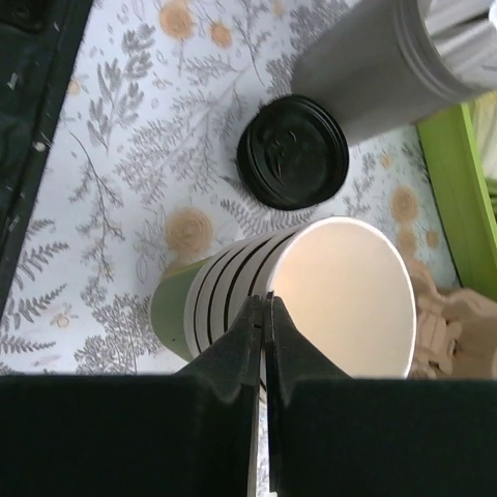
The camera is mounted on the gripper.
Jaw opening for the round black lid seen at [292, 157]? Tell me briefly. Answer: Close to 9.6 centimetres.
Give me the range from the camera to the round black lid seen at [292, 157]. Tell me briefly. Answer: I'd estimate 33.7 centimetres.
